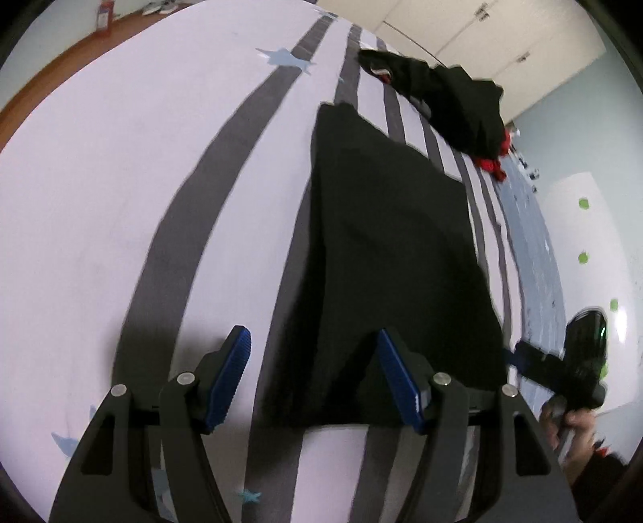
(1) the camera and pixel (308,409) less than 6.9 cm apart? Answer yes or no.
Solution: No
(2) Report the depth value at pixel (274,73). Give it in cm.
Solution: 26.2 cm.
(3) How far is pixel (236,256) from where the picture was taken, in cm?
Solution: Its depth is about 17.2 cm.
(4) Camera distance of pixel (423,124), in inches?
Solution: Depth: 16.7 in.
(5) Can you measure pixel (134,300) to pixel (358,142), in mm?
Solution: Roughly 265 mm in a straight line.
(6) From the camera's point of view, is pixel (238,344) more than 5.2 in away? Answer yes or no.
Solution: No
